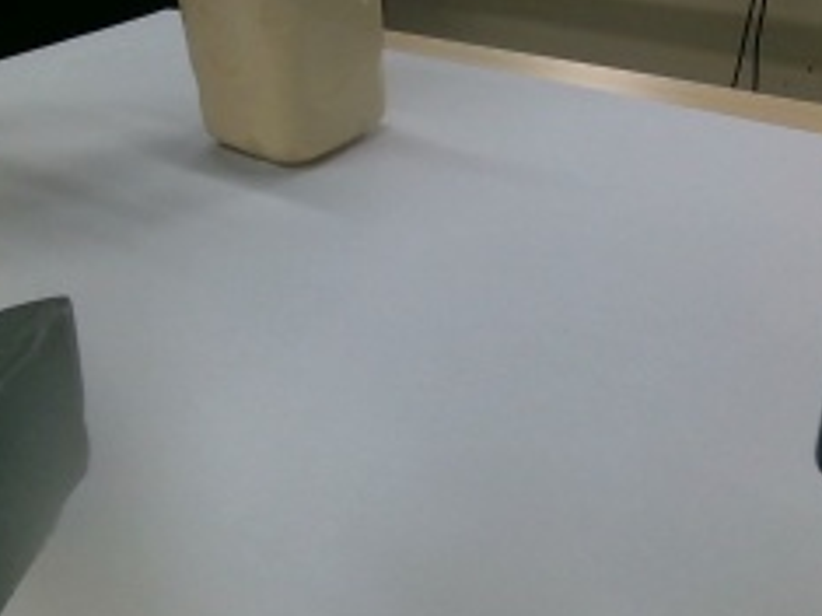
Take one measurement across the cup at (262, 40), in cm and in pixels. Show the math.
Physical span ≈ 9.6 cm
Endpoints: (189, 52), (379, 23)
Span in the image = √((379 - 189)² + (52 - 23)²) = 192 px
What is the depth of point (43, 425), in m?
0.078
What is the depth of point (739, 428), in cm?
21.6
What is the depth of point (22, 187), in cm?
38.8
